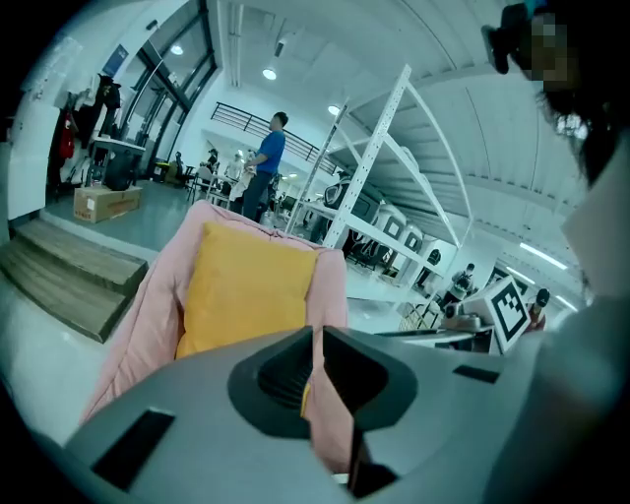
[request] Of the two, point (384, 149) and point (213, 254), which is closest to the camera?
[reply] point (213, 254)
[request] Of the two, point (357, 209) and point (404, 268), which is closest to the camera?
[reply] point (357, 209)
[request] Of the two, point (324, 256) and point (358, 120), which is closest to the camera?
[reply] point (324, 256)
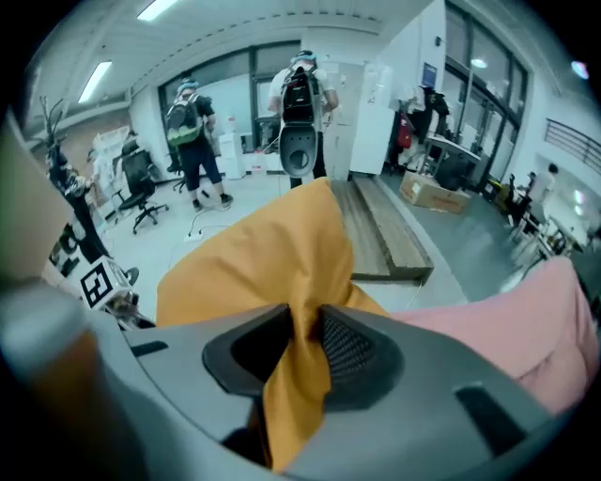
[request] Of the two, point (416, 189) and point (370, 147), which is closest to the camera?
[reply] point (416, 189)
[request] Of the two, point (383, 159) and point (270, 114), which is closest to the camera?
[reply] point (383, 159)
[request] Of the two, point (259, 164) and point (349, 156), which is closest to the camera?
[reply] point (349, 156)
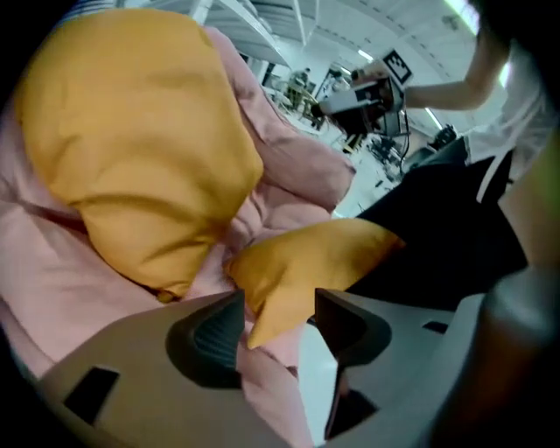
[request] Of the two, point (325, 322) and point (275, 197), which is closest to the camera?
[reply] point (325, 322)
